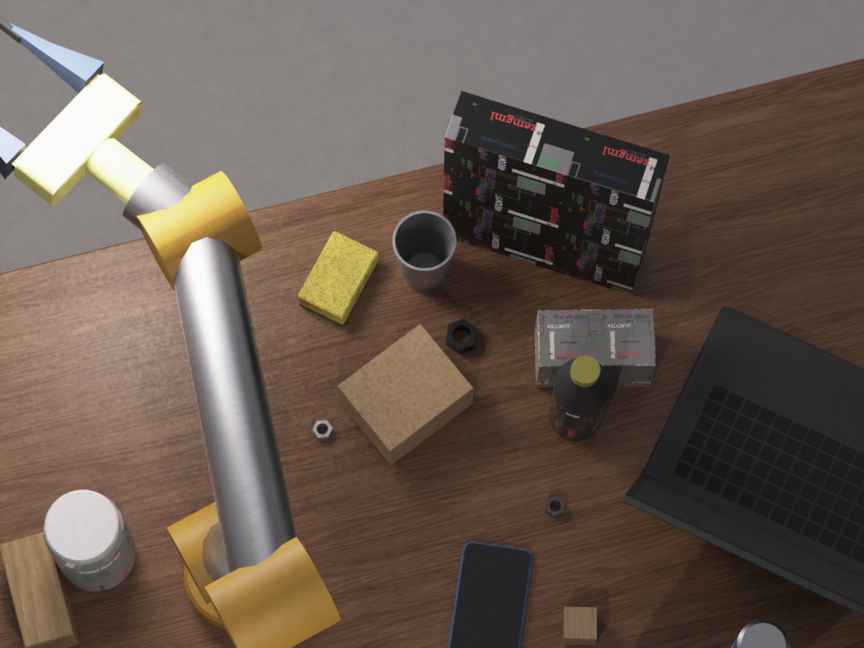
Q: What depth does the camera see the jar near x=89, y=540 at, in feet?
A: 8 feet.
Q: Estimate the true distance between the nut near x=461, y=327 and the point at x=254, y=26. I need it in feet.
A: 4 feet.
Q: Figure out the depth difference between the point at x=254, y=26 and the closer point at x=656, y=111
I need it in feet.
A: 3 feet.
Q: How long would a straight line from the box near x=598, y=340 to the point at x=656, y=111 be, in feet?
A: 1 foot.
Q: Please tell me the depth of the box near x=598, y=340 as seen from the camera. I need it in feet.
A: 9 feet.
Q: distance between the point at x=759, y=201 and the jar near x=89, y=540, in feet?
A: 3 feet.
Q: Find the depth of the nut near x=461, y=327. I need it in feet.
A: 9 feet.
